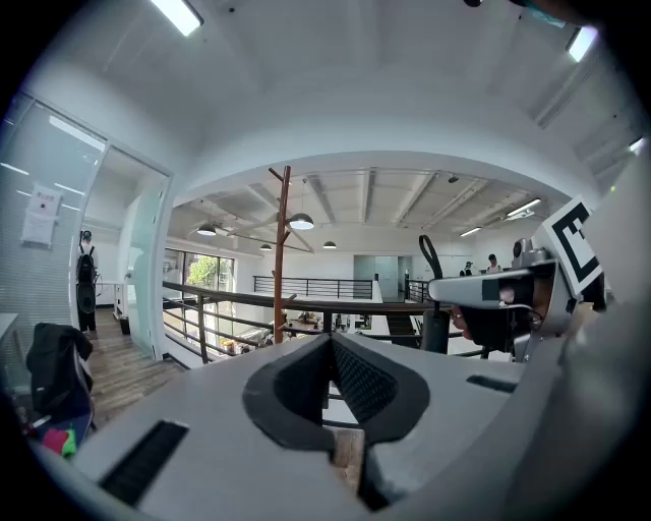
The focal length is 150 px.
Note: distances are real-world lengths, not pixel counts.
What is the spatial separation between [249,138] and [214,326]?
21.231 ft

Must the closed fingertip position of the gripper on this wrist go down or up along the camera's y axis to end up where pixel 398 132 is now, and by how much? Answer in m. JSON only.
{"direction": "up", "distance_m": 1.156}

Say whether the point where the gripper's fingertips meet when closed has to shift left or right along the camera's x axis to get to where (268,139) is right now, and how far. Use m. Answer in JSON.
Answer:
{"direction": "left", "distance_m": 0.617}

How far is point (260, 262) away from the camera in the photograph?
7.18m

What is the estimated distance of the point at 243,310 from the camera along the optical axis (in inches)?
241.38

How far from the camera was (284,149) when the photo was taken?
4.075 ft

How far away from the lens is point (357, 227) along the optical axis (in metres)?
6.25

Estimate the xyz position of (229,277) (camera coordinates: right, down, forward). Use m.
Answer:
(-4.361, 0.808, 6.244)

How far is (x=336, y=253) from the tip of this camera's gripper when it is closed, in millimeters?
6404

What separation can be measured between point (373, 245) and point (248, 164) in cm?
551.2

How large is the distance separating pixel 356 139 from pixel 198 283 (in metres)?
6.96

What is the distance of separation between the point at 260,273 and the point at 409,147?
7430 mm

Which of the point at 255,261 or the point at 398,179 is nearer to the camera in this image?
the point at 398,179

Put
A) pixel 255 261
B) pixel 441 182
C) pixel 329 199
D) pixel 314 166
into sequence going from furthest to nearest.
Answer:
pixel 255 261
pixel 329 199
pixel 441 182
pixel 314 166

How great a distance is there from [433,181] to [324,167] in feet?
11.40

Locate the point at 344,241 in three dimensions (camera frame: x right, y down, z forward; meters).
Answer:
(0.750, -0.736, 6.295)

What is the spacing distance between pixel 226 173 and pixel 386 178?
358.7cm

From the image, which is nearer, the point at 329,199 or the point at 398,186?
the point at 398,186

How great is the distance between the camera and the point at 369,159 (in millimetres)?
1180

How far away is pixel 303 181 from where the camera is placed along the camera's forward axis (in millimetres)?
3402

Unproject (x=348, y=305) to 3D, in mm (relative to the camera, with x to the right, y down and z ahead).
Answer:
(155, 325, 1042)

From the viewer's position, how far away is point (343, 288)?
6.32 meters

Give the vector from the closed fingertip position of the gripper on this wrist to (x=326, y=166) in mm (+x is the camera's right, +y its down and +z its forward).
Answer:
(-10, -923, 1196)

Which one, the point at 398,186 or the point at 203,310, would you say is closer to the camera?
the point at 203,310

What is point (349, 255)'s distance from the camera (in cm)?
638.0

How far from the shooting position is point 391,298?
6.11 meters

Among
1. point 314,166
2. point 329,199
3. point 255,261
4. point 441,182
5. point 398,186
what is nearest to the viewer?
point 314,166
